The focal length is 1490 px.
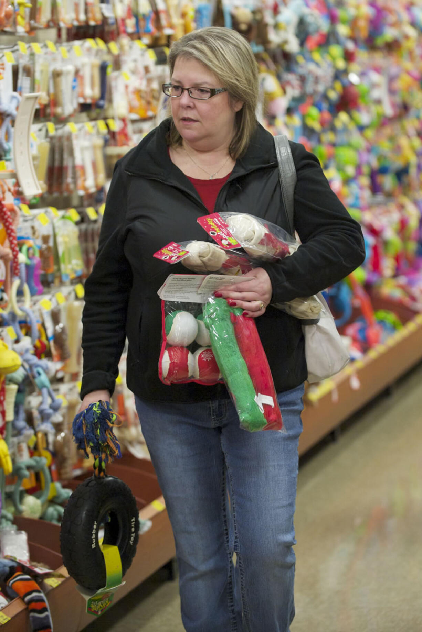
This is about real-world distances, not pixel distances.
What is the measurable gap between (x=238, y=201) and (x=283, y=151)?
0.16 meters

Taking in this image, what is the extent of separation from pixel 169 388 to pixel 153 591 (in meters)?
1.98

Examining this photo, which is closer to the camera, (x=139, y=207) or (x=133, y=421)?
(x=139, y=207)

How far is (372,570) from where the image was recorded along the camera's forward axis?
17.0 feet

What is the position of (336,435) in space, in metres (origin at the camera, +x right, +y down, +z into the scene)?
(0.63, 0.60, 7.49)

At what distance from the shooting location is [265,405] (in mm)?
2961

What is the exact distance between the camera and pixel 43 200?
196 inches

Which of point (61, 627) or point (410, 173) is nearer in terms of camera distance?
point (61, 627)

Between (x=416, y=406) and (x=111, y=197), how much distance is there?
5.41 metres

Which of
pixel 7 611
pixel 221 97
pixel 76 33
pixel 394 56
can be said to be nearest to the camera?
pixel 221 97

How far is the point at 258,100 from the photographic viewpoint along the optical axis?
3.25 meters

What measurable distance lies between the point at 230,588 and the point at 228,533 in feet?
0.41

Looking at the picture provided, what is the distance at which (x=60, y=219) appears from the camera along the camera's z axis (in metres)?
4.78

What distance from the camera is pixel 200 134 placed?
3061 millimetres

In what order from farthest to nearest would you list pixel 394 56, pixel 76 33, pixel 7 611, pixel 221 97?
1. pixel 394 56
2. pixel 76 33
3. pixel 7 611
4. pixel 221 97

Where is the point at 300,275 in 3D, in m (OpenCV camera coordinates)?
(0.18, -0.08, 3.00)

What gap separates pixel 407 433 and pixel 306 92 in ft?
5.95

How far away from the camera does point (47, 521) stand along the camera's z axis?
179 inches

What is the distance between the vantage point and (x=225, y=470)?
338 cm

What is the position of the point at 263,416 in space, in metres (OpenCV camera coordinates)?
(0.10, 0.20, 2.94)

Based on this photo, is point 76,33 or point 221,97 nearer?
point 221,97

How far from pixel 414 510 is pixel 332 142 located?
284 centimetres

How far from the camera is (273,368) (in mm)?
3128
